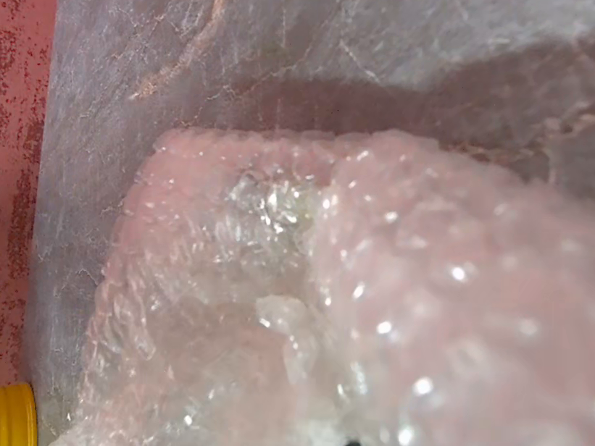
* **camera-to-point at 235,91 distance:** 19.0 cm
* **less depth (the point at 228,41 vs the point at 291,31):** the point at 291,31
* **the point at 410,110 camera distance:** 11.8 cm
